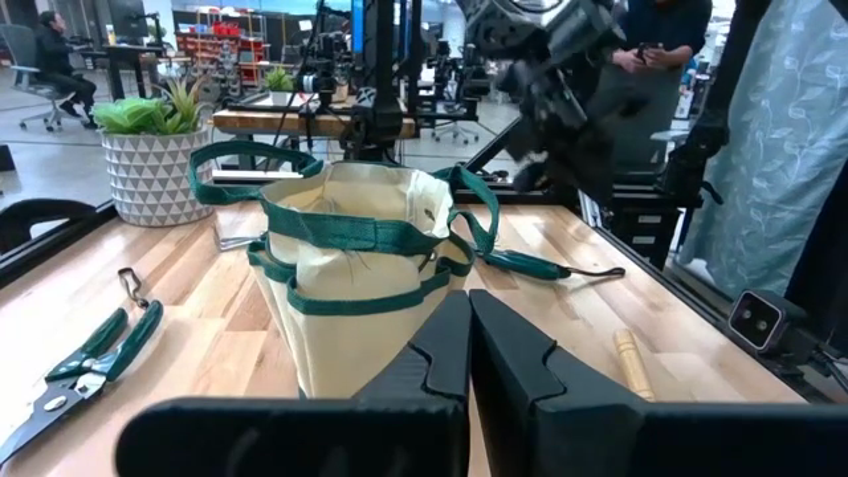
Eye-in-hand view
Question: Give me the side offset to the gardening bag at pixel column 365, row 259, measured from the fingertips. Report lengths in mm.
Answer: left 37 millimeters

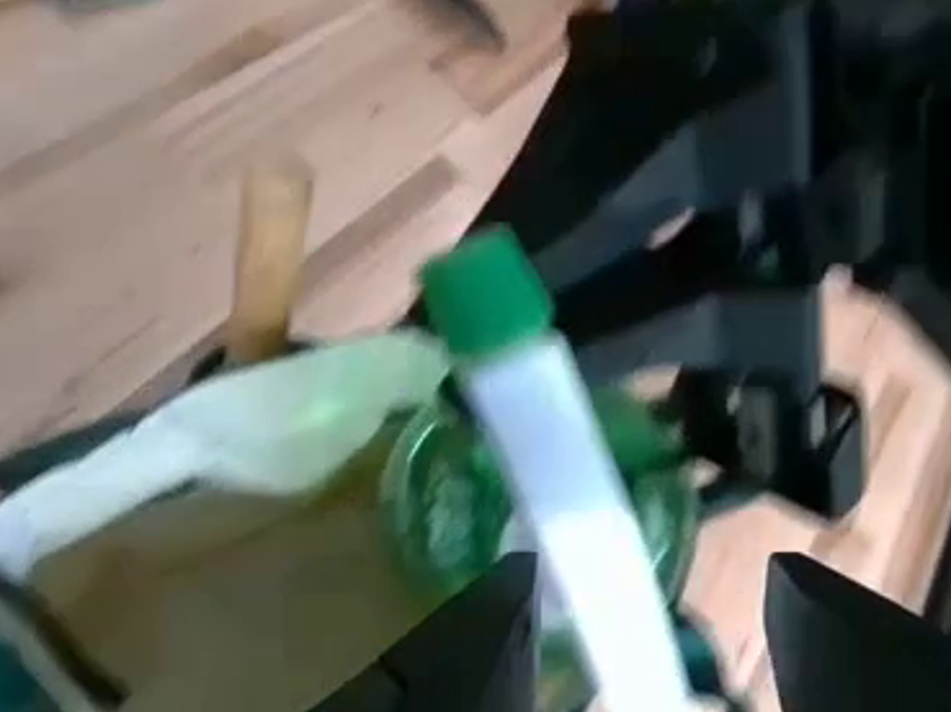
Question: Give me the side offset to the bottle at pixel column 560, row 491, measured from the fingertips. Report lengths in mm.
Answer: left 14 millimeters

